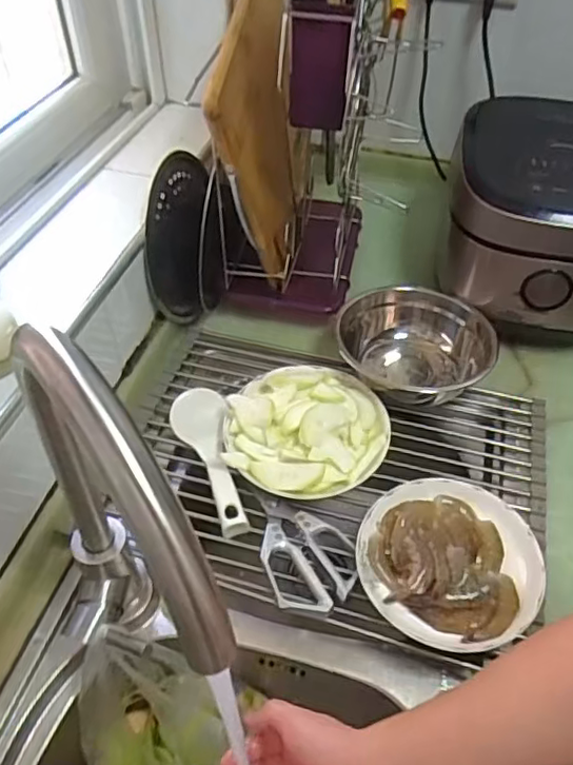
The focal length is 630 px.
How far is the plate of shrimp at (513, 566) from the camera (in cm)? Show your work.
Edge pixels: (356, 568), (546, 568)
Real size ≈ 18.7 cm
Size in the image = 546 − 356 = 190 px
Distance = focal length × real size ÷ size in the image = 630 × 18.7 ÷ 190 = 62.0 cm
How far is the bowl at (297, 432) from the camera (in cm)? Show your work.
Edge pixels: (221, 432), (392, 432)
Real size ≈ 19.1 cm
Size in the image = 392 − 221 = 171 px
Distance = focal length × real size ÷ size in the image = 630 × 19.1 ÷ 171 = 70.4 cm
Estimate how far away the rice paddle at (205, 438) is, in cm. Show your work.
Edge pixels: (196, 387), (224, 537)
Real size ≈ 16.6 cm
Size in the image = √((224 − 196)² + (537 − 387)²) = 153 px
Distance = focal length × real size ÷ size in the image = 630 × 16.6 ÷ 153 = 68.4 cm
